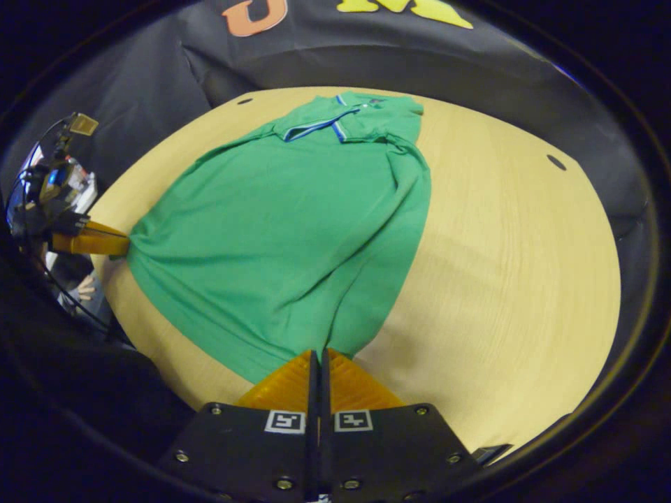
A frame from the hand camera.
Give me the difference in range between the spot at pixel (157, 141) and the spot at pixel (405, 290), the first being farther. 452 mm
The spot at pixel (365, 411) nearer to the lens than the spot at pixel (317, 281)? yes
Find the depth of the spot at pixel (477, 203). 196 mm
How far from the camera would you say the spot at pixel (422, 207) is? 194 mm
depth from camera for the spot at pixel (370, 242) 177 mm
